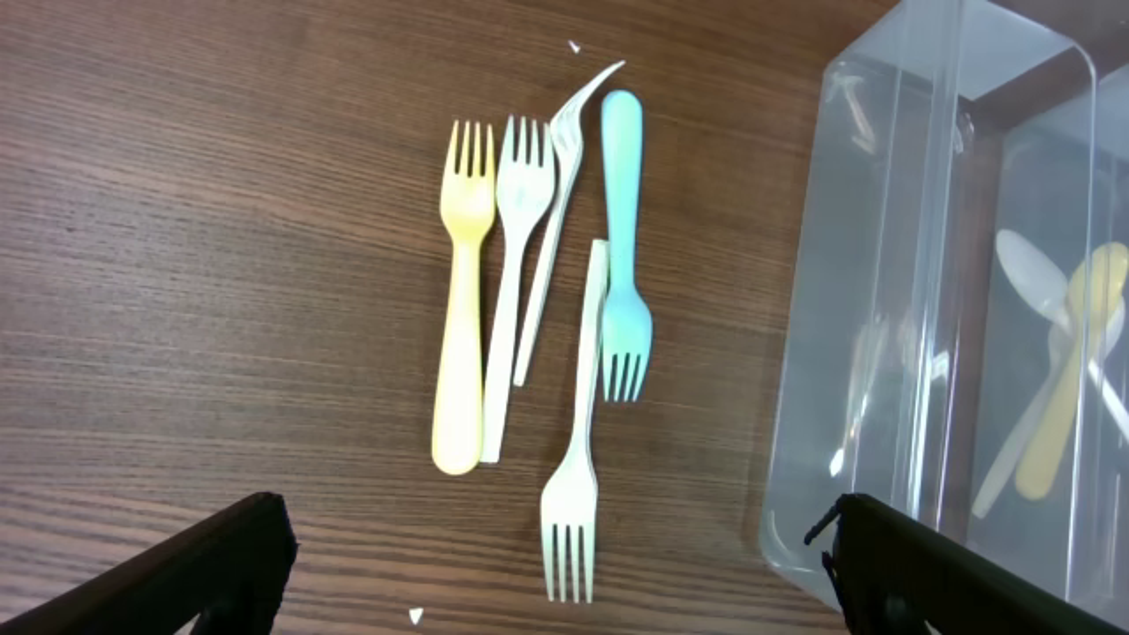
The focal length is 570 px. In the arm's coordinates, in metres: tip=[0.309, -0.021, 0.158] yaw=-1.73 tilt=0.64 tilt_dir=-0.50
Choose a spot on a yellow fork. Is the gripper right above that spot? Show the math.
Yellow fork: pixel (468, 182)
Spot straight below the gripper: (472, 443)
Gap right in the image ≈ -0.005 m
Gap up in the image ≈ 0.121 m
Image right, in the arm's axes = (cos(yaw), sin(yaw)) = (cos(-1.73), sin(-1.73)) = (-0.159, -0.987)
Image up, in the arm's axes = (-sin(yaw), cos(yaw)) = (0.987, -0.159)
Move = gap right × image right + gap up × image up = -0.005 × (-0.159, -0.987) + 0.121 × (0.987, -0.159) = (0.120, -0.014) m
New position = tip + move = (0.309, -0.021) + (0.120, -0.014) = (0.429, -0.035) m
Length of the move = √(0.120² + (-0.014)²) = 0.121 m
Lined up (within 0.02 m)? 0.121 ≥ 0.02, so no
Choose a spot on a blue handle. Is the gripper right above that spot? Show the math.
Blue handle: pixel (621, 122)
Spot straight below the gripper: (472, 443)
Gap right in the image ≈ 0.070 m
Gap up in the image ≈ 0.160 m
Image right, in the arm's axes = (cos(yaw), sin(yaw)) = (cos(-1.73), sin(-1.73)) = (-0.159, -0.987)
Image up, in the arm's axes = (-sin(yaw), cos(yaw)) = (0.987, -0.159)
Move = gap right × image right + gap up × image up = 0.070 × (-0.159, -0.987) + 0.160 × (0.987, -0.159) = (0.147, -0.095) m
New position = tip + move = (0.309, -0.021) + (0.147, -0.095) = (0.456, -0.116) m
Length of the move = √(0.147² + (-0.095)²) = 0.175 m
Lined up (within 0.02 m)? 0.175 ≥ 0.02, so no
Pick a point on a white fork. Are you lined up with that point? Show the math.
White fork: pixel (570, 494)
Spot straight below the gripper: (472, 443)
Gap right in the image ≈ 0.045 m
Gap up in the image ≈ -0.023 m
Image right, in the arm's axes = (cos(yaw), sin(yaw)) = (cos(-1.73), sin(-1.73)) = (-0.159, -0.987)
Image up, in the arm's axes = (-sin(yaw), cos(yaw)) = (0.987, -0.159)
Move = gap right × image right + gap up × image up = 0.045 × (-0.159, -0.987) + (-0.023) × (0.987, -0.159) = (-0.030, -0.041) m
New position = tip + move = (0.309, -0.021) + (-0.030, -0.041) = (0.279, -0.062) m
Length of the move = √((-0.030)² + (-0.041)²) = 0.051 m
Lined up (within 0.02 m)? 0.051 ≥ 0.02, so no
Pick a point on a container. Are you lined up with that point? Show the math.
Container: pixel (971, 149)
Spot straight below the gripper: (472, 443)
Gap right in the image ≈ 0.307 m
Gap up in the image ≈ 0.178 m
Image right, in the arm's axes = (cos(yaw), sin(yaw)) = (cos(-1.73), sin(-1.73)) = (-0.159, -0.987)
Image up, in the arm's axes = (-sin(yaw), cos(yaw)) = (0.987, -0.159)
Move = gap right × image right + gap up × image up = 0.307 × (-0.159, -0.987) + 0.178 × (0.987, -0.159) = (0.127, -0.331) m
New position = tip + move = (0.309, -0.021) + (0.127, -0.331) = (0.436, -0.352) m
Length of the move = √(0.127² + (-0.331)²) = 0.355 m
Lined up (within 0.02 m)? 0.355 ≥ 0.02, so no
